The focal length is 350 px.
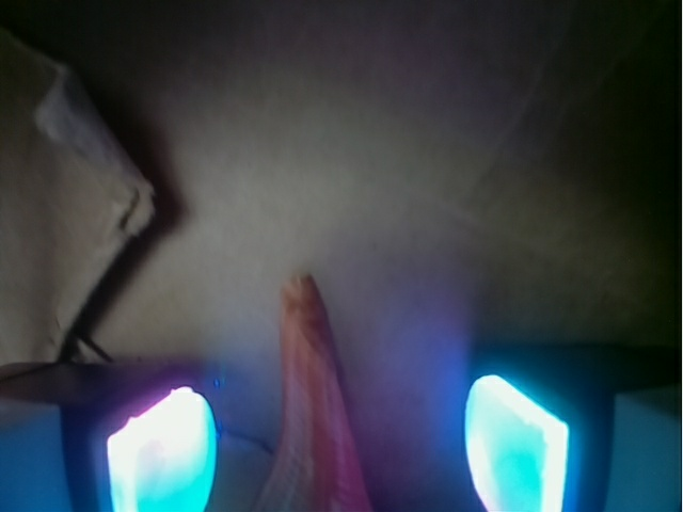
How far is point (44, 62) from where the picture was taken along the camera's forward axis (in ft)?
0.210

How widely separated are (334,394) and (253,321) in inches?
0.79

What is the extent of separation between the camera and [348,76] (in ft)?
0.192

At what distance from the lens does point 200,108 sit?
0.064 meters

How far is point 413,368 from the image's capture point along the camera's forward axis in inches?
2.50

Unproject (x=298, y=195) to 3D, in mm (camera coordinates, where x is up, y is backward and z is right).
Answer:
(12, -63, -5)

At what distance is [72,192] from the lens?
2.58 inches

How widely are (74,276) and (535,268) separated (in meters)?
0.087

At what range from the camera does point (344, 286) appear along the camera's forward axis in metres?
0.064

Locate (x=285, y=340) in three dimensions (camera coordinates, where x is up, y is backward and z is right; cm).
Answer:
(-1.5, -6.5, -0.7)

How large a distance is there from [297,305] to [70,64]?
0.219 ft

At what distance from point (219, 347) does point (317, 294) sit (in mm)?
22

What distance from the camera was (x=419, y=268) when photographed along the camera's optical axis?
0.062 metres

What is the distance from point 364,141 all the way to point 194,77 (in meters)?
0.034

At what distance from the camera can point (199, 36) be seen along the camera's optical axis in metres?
0.061

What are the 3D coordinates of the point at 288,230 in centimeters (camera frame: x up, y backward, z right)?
(0.6, -6.4, -0.7)

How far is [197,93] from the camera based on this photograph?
6.3cm

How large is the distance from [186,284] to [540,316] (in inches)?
2.57
